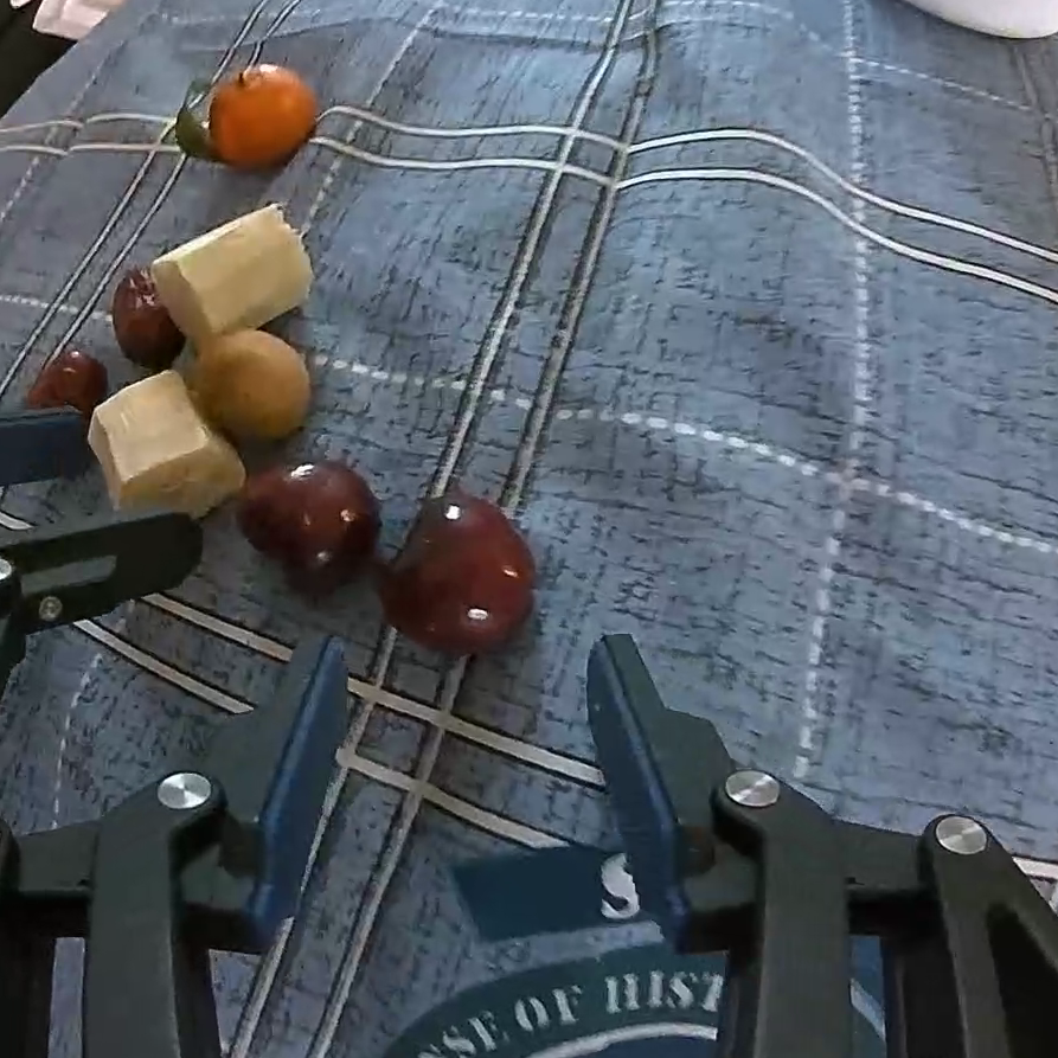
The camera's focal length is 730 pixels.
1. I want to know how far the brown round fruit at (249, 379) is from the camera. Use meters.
0.160 m
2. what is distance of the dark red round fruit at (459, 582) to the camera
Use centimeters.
13.0 cm
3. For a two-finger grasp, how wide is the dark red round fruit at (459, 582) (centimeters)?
2.7 cm
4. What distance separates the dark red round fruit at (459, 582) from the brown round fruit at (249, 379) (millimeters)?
69 mm
